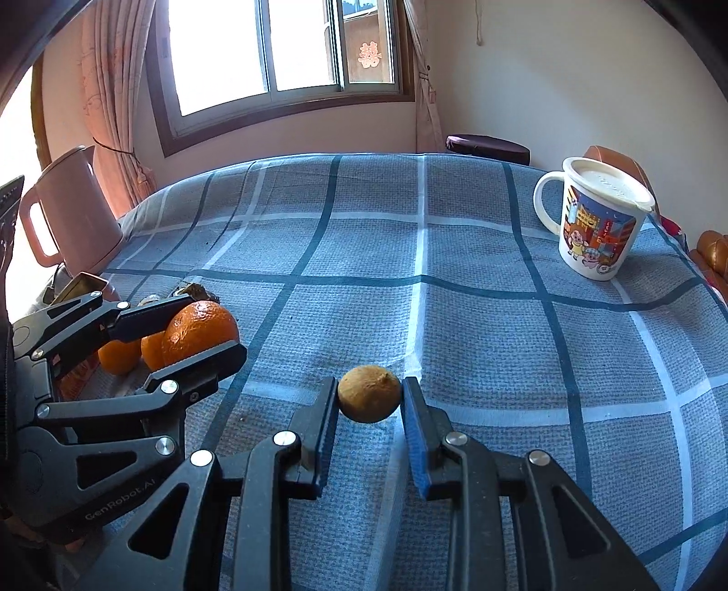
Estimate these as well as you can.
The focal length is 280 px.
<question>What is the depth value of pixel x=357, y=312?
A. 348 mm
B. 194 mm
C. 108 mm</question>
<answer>B. 194 mm</answer>
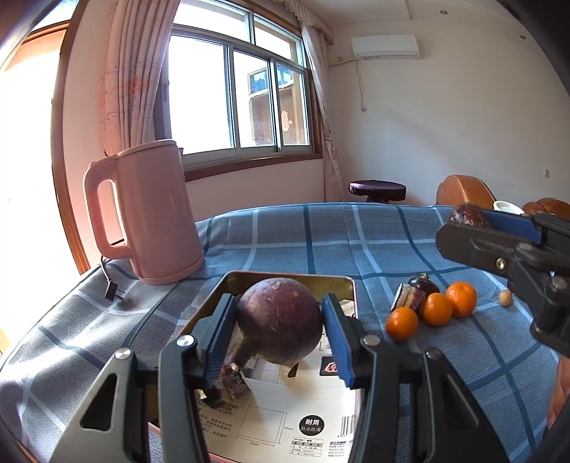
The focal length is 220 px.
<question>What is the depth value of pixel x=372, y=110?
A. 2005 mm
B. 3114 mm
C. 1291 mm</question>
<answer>A. 2005 mm</answer>
